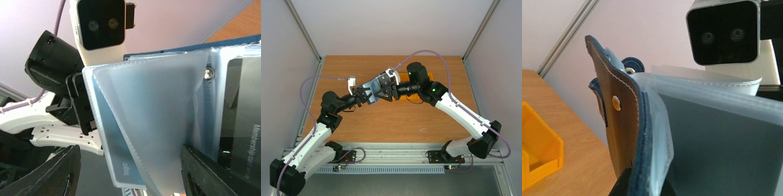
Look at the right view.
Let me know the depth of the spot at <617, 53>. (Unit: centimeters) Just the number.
82.0
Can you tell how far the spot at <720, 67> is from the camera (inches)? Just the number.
6.4
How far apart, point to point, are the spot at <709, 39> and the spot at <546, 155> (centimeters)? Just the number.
49.2
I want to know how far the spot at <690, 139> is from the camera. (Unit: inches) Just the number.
3.4
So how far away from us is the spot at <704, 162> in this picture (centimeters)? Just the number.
8.6
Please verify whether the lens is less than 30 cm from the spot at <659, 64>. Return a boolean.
False
